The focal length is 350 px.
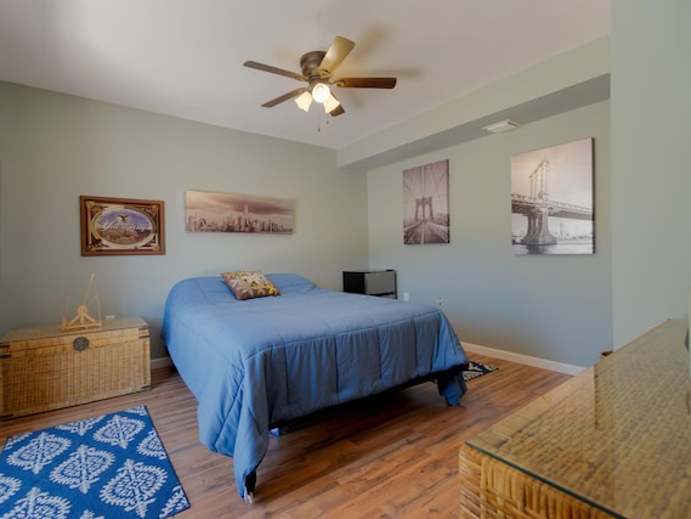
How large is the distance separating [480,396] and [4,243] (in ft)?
13.0

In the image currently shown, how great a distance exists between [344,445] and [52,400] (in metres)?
2.15

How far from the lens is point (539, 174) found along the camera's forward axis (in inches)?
127

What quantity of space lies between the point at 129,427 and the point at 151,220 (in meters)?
1.94

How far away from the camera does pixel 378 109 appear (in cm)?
351

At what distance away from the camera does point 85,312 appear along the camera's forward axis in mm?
2753

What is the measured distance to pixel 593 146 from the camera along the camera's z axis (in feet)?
9.62

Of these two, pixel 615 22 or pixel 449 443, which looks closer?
pixel 615 22

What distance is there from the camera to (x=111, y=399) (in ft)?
8.71

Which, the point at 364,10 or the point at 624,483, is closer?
the point at 624,483

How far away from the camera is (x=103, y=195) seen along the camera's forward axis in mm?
3159

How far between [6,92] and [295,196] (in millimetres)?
2756

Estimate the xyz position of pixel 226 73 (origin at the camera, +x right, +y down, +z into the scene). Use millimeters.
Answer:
(-945, -1467, 2732)

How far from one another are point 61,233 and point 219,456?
2447 millimetres

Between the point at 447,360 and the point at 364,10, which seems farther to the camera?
the point at 447,360

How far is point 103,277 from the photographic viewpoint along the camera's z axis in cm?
315

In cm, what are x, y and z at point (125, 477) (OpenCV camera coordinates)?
(-110, 109, 171)

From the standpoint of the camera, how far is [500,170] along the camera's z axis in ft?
11.7

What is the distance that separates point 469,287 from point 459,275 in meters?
0.17

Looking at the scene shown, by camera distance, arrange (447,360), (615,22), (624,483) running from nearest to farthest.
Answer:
(624,483) < (615,22) < (447,360)

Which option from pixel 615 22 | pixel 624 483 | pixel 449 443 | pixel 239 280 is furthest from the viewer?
pixel 239 280

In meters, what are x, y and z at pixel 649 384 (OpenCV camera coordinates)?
(0.53, 0.22, 0.64)

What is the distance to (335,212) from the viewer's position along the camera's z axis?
480 centimetres
